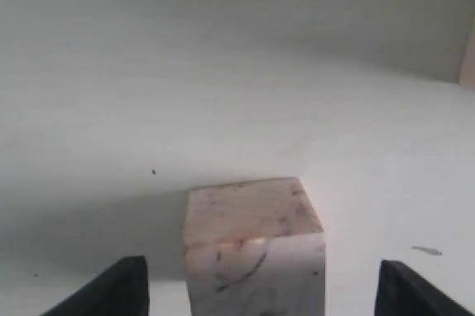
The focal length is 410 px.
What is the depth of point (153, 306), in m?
0.16
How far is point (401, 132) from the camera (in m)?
0.14
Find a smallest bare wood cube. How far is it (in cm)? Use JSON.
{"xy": [254, 241], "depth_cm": 10.9}
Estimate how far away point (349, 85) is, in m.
0.13
